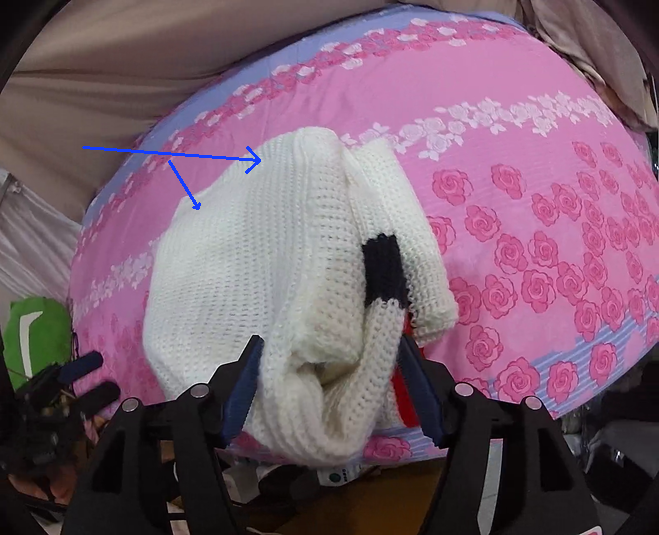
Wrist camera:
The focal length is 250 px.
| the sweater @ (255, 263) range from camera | 152 millimetres |
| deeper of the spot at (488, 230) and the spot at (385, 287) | the spot at (488, 230) |
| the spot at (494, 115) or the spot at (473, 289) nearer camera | the spot at (473, 289) |
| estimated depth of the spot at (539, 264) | 150 millimetres |
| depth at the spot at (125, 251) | 360 millimetres |
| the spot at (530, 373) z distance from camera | 131 millimetres |
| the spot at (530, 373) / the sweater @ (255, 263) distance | 205 millimetres |
